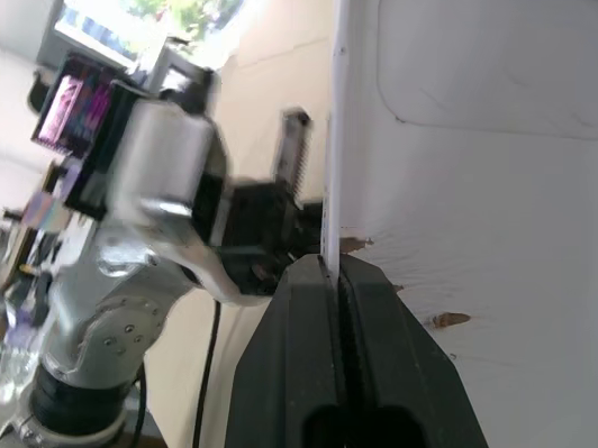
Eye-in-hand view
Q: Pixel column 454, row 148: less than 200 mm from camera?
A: Yes
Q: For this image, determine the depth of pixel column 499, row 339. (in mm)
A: 112 mm
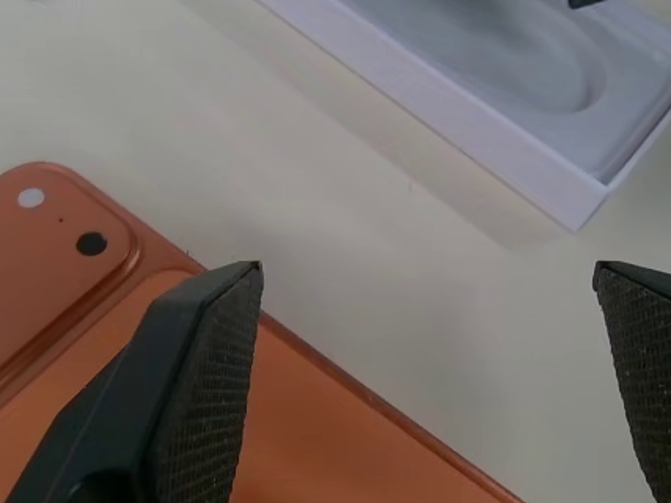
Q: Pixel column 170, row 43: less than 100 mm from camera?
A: No
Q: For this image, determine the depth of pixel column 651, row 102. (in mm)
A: 215 mm
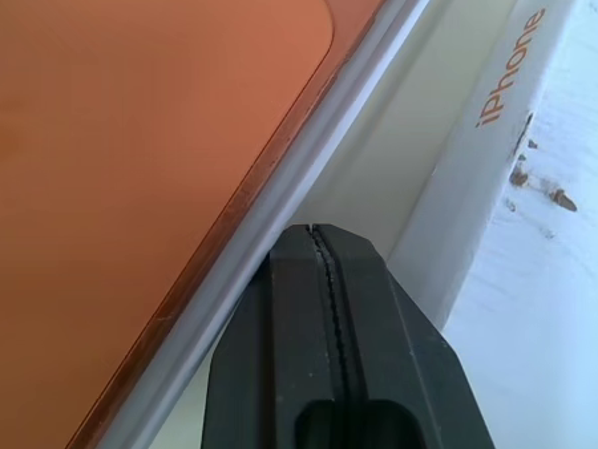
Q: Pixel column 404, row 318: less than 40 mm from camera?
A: No
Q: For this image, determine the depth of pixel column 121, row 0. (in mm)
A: 80 mm
